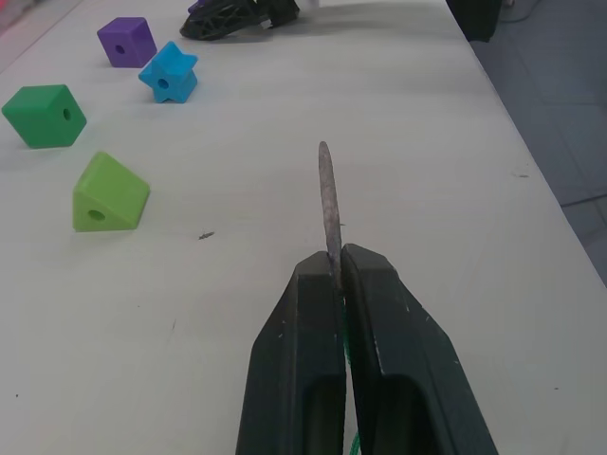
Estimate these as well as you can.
**How wide does the purple block at (127, 42) measure (centimetres)? A rough figure will do.**
About 4 cm across.

**Which is nearer to the camera, would you say: the purple block at (127, 42) or the blue block at (169, 75)?**
The blue block is nearer the lens.

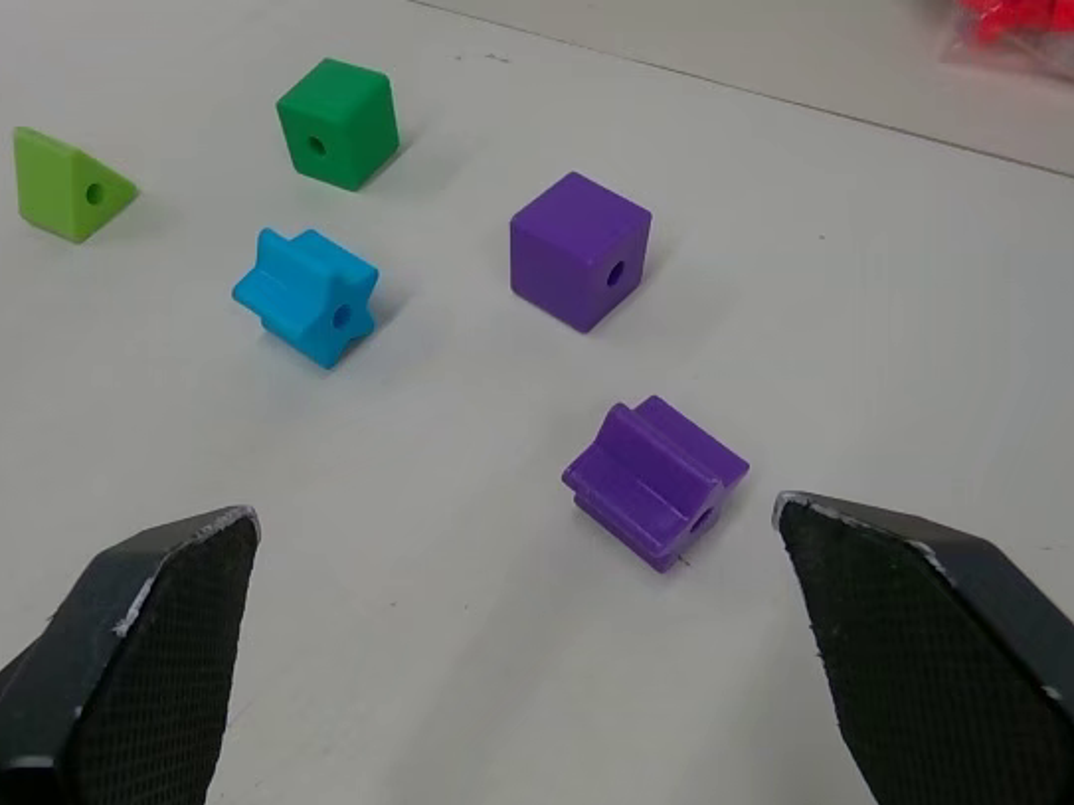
**How wide does the blue block at (307, 287) measure (centimetres)? A rough figure will do.**
About 4 cm across.

